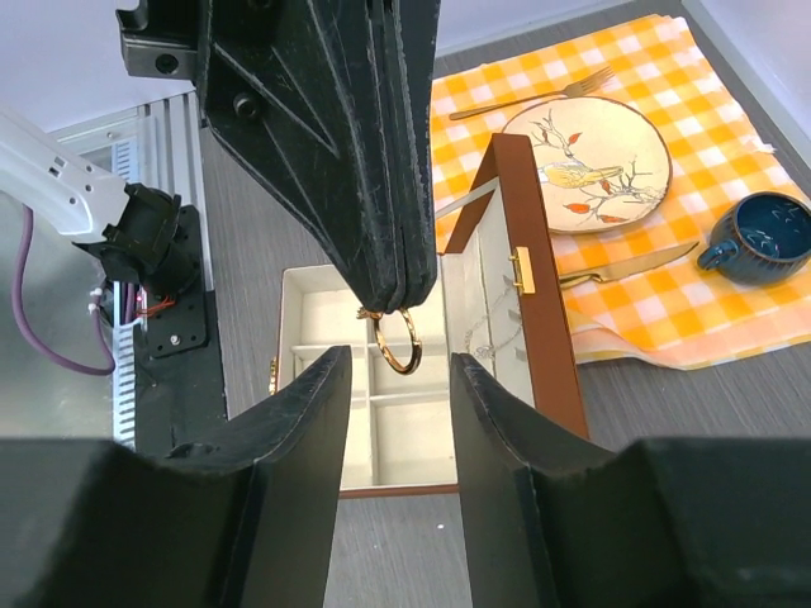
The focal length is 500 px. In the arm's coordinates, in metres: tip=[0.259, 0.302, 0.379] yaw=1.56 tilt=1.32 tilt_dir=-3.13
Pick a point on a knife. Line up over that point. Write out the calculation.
Knife: pixel (615, 271)
Where the gripper would land: (398, 363)
Offset right in the picture ≈ 0.193 m
Offset up in the picture ≈ 0.214 m
Picture right, in the arm's axes = (cos(yaw), sin(yaw)) = (cos(1.56), sin(1.56)) = (0.011, 1.000)
Picture up, in the arm's axes = (-sin(yaw), cos(yaw)) = (-1.000, 0.011)
Move = offset right · picture right + offset up · picture up = 0.193 · (0.011, 1.000) + 0.214 · (-1.000, 0.011) = (-0.212, 0.195) m
Goal = tip + move = (0.259, 0.302) + (-0.212, 0.195) = (0.047, 0.497) m
Distance to move = √((-0.212)² + 0.195²) = 0.288 m
Lined up before the move (within 0.02 m)? 0.288 ≥ 0.02, so no
